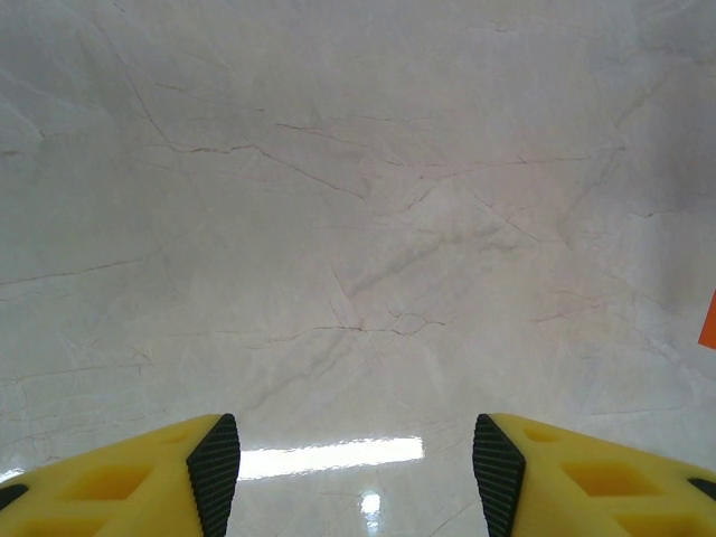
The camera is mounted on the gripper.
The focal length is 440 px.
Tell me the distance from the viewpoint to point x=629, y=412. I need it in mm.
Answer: 310 mm.
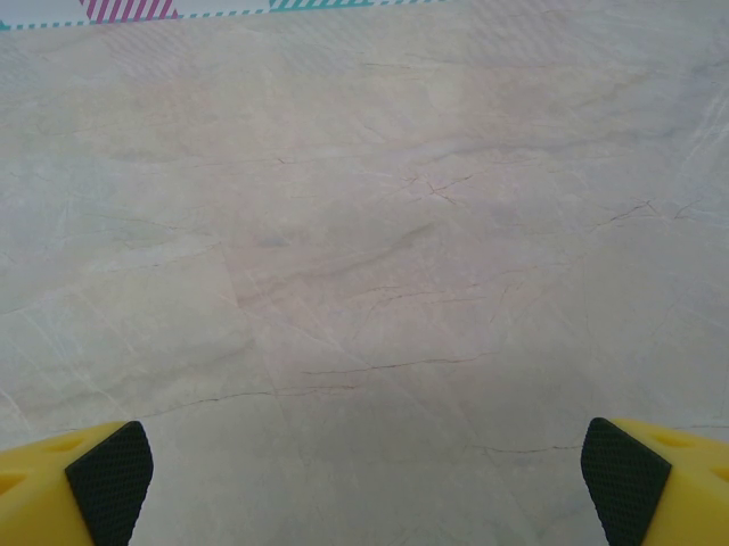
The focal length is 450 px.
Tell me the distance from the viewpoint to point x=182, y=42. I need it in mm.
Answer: 353 mm.
